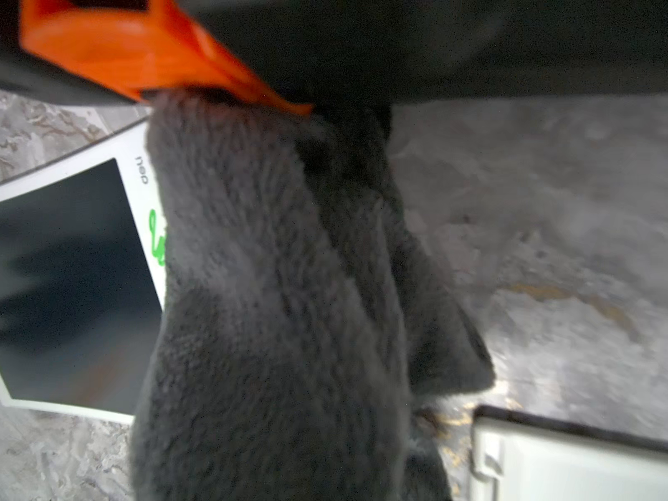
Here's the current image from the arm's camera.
What's farther from the viewpoint: point (520, 305) or point (116, 479)? point (116, 479)
depth from camera for point (483, 191)
Report lengths in centimetres. Just the number. 8.9
What's the camera depth reading for point (508, 149), in centimetres? Just the number. 8.5
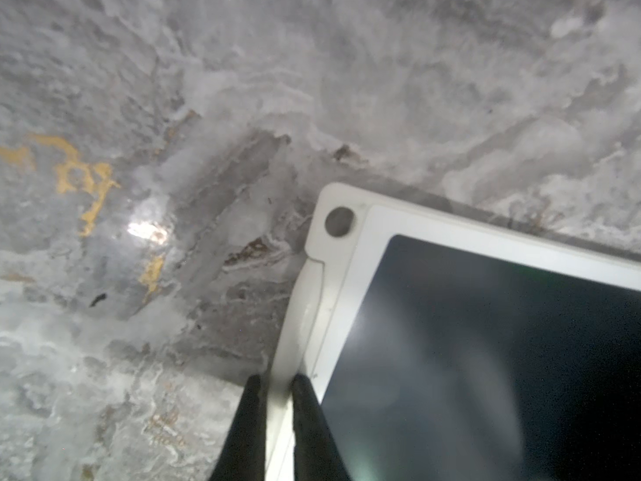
depth from camera for point (349, 307)
Report lengths in centimetres. Just the number. 8.1
What's the camera depth reading for point (284, 421), in centimetres? Just the number. 9.1
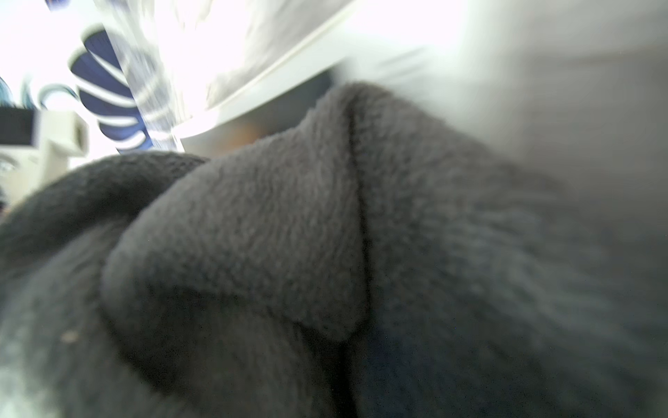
depth from camera for point (274, 45)
Report lengths in centimetres. Just the number. 7.7
What's the camera depth reading for point (362, 71), in centimetres? Just the number. 6.1
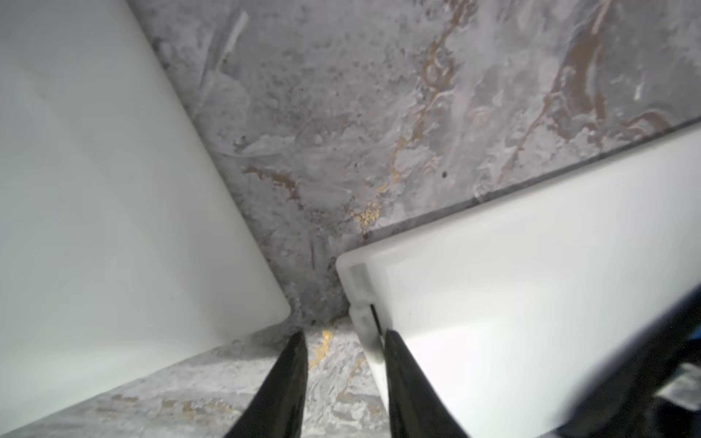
depth from camera for point (445, 71)
Report lengths in centimetres. Just the number. 7.2
What's the camera depth reading for point (616, 269), in centimetres? Just the number. 9.9
